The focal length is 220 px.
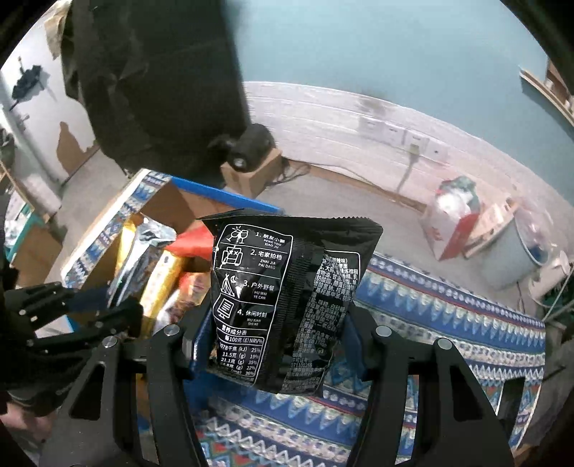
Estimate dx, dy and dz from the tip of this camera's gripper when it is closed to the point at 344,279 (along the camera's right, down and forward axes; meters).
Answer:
(0.027, -0.017, -0.042)

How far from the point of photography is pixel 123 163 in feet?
2.369

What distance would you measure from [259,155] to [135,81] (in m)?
0.574

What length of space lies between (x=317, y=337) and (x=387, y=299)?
252 millimetres

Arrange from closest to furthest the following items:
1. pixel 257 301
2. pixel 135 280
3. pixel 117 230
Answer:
1. pixel 257 301
2. pixel 135 280
3. pixel 117 230

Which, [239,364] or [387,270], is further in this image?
[387,270]

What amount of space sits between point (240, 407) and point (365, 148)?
2.806 ft

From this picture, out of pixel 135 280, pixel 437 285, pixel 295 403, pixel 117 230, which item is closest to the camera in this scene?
pixel 135 280

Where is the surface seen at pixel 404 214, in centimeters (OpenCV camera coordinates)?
(51.7, -7.3, 79.9)

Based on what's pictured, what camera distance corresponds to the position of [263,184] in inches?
37.05

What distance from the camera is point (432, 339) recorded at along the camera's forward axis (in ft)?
0.792

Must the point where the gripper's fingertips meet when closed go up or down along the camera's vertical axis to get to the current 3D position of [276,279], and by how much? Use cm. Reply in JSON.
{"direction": "up", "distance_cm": 2.0}

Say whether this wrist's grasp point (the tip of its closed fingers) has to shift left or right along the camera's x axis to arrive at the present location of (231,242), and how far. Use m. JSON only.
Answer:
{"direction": "left", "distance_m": 0.018}

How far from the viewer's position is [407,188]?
2.531ft

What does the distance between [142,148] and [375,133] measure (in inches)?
31.80

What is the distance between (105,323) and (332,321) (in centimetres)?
15.2

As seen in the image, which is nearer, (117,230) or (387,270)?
(387,270)

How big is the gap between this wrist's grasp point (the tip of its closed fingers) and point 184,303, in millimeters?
142

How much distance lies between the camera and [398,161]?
0.708 metres

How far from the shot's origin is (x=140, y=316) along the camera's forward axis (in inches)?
6.04

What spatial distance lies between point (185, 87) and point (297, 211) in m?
0.630

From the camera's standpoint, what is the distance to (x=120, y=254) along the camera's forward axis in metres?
0.264

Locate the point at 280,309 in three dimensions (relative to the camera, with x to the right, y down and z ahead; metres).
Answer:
(0.001, 0.029, 0.080)

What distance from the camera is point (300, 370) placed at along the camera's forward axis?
86mm

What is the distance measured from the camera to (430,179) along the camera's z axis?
677 mm

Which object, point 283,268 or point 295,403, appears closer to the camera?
point 283,268

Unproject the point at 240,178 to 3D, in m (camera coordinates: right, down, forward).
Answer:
(-0.152, -0.221, 0.879)
